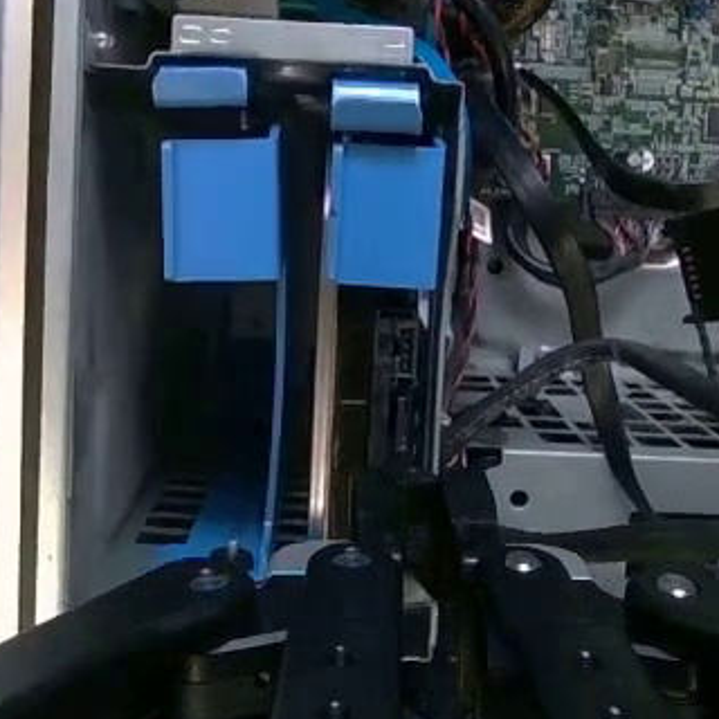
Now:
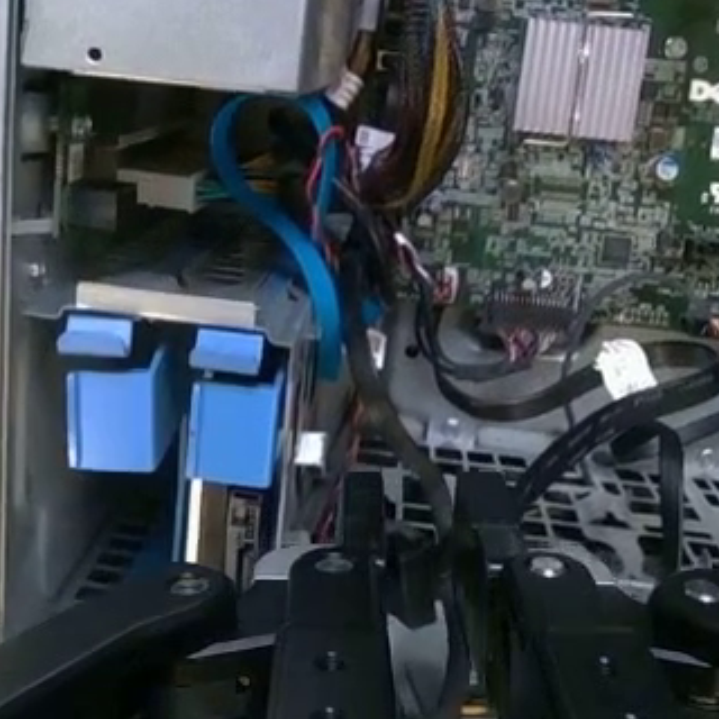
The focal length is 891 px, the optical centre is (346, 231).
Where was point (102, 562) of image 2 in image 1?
[160, 510]
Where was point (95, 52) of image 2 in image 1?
out of view
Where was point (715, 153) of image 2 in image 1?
out of view
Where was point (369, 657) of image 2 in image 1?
on the gripper
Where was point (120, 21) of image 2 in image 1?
out of view
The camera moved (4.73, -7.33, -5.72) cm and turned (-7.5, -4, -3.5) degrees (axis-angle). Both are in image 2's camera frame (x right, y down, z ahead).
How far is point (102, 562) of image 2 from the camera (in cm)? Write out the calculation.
In image 1: (160, 510)
Lens distortion: small
Without the rotation = (160, 510) rotated by (7.5, 4, 3.5) degrees = (216, 374)
Disparity in y = 374 - 562 = -188 px
Pixels from centre = 374 - 231 = 143 px
Depth = (focal length * move down - pixels from centre * move ahead) / disparity = (891 * (-7.33) - 143 * (-5.72)) / (-188) = (-6531.03 - (-817.96)) / (-188) = -5713.07 / (-188) = 30.4 cm
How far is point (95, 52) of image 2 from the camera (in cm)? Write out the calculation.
In image 1: out of view, so can't triangulate
Depth ~ 19.4 cm
